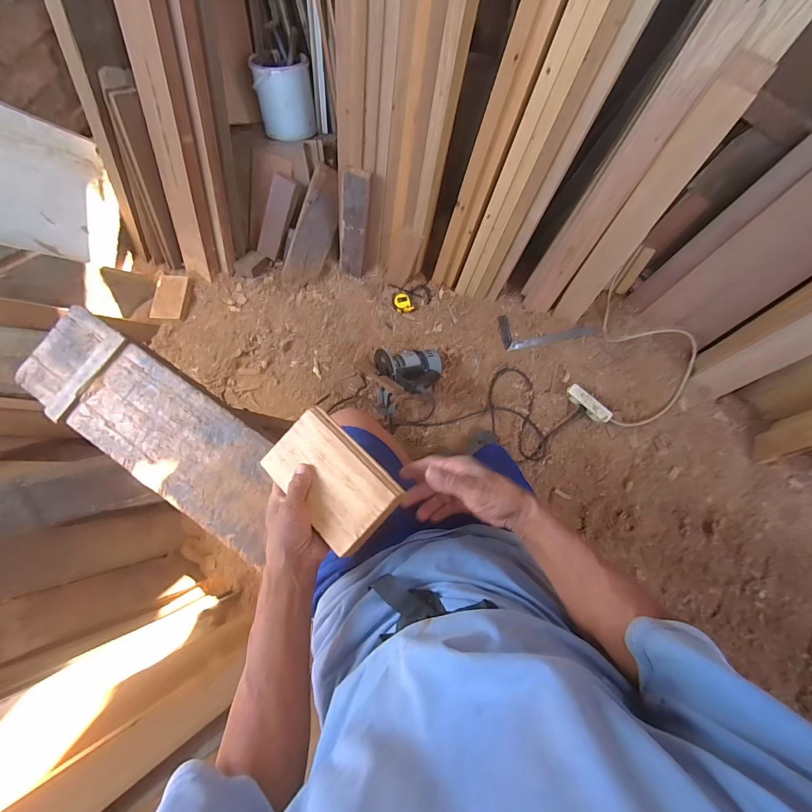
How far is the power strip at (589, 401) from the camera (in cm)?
121.7
